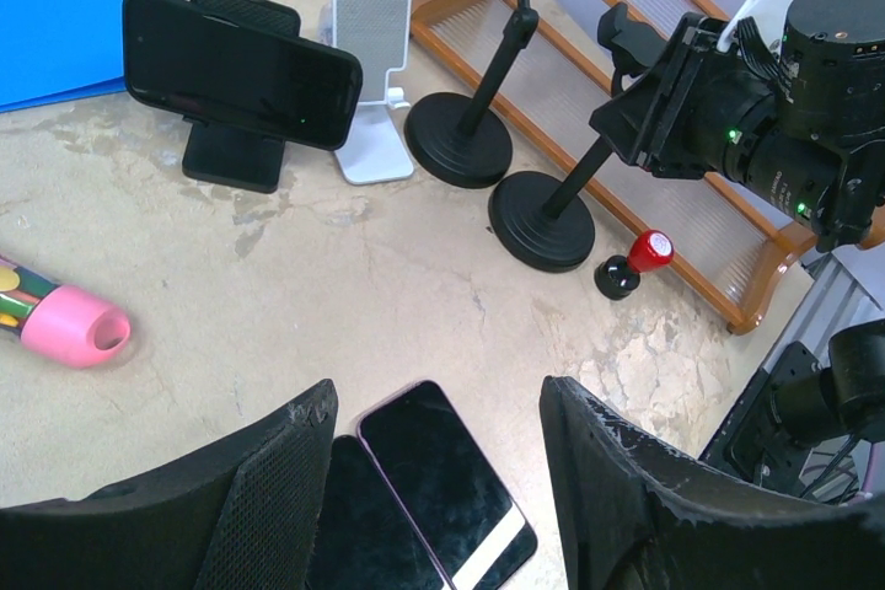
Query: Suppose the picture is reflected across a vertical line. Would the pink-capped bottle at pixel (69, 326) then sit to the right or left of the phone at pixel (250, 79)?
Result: right
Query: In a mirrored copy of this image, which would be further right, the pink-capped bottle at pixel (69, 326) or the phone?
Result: the pink-capped bottle
